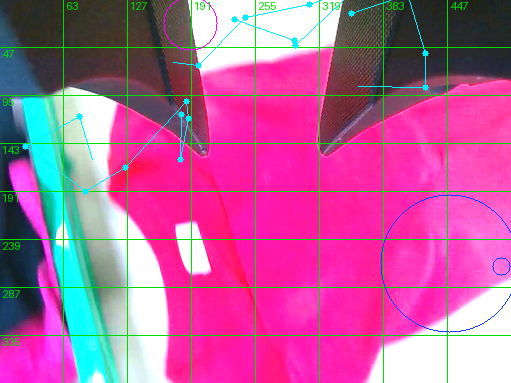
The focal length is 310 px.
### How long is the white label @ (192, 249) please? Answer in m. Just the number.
0.037

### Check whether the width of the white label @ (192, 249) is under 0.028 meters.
Yes.

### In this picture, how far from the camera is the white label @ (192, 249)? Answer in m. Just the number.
0.218

